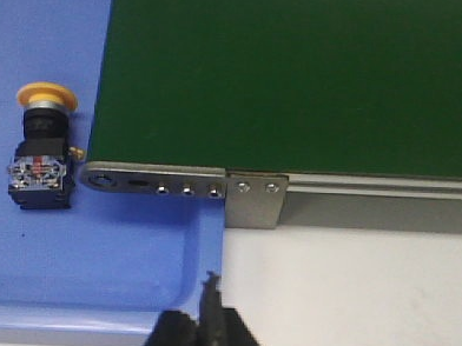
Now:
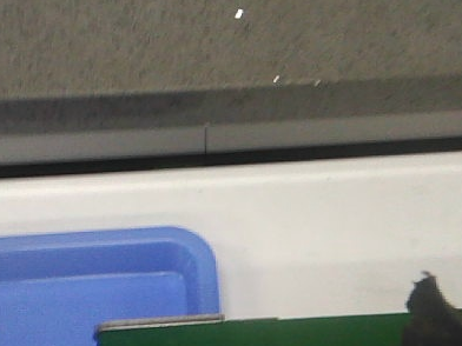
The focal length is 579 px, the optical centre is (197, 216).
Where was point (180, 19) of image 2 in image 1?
out of view
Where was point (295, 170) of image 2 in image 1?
out of view
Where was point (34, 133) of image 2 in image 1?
out of view
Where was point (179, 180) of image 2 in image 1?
out of view
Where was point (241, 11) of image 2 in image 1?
out of view
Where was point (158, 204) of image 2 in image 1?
out of view
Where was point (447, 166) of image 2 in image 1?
out of view
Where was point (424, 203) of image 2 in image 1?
out of view
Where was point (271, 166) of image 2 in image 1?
out of view
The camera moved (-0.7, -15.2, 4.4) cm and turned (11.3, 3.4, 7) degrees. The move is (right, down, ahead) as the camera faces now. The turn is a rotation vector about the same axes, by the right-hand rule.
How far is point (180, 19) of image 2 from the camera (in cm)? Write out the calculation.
Same point in image 1: out of view, so can't triangulate
Estimated depth ≈ 48.1 cm
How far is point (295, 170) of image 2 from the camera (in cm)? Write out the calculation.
Same point in image 1: out of view, so can't triangulate
Estimated depth ≈ 50.8 cm
